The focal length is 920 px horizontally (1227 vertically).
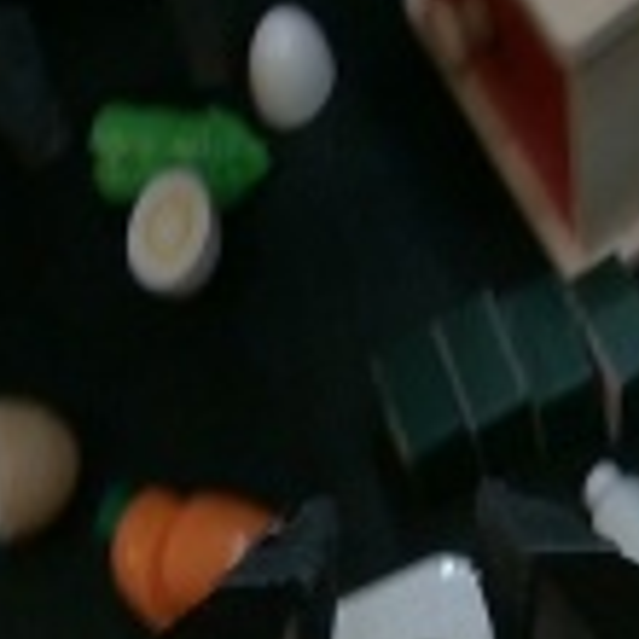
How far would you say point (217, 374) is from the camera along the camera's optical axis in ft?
1.258

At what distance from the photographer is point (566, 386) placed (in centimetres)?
30.4

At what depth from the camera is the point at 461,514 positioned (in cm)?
32.8

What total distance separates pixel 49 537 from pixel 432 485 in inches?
6.29

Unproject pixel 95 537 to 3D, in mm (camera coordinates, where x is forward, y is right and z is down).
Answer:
(366, -89, 66)

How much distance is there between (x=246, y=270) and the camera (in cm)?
40.2

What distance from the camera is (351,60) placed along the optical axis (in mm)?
437

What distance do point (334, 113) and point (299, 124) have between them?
0.66 inches

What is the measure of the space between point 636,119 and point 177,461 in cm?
19.9

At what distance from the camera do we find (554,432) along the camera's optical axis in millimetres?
317

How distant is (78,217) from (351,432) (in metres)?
0.168

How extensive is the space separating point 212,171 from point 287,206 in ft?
0.113

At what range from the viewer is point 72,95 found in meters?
0.478

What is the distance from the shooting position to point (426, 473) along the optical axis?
31.6cm

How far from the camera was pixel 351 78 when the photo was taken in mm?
432

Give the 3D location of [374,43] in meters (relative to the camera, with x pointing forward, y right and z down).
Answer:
(0.437, 0.026, -0.096)

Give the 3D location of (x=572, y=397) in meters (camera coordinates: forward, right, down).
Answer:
(0.307, 0.086, 0.020)

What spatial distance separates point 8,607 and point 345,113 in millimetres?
216
